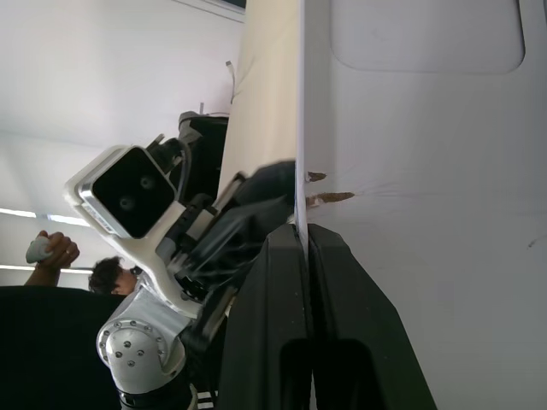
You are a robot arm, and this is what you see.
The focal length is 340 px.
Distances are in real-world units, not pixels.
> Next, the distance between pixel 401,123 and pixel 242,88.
0.636 metres.
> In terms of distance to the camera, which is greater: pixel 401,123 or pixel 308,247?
Pixel 401,123.
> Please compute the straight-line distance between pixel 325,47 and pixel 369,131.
0.039 metres.
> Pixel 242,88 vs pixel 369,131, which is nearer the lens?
Pixel 369,131.
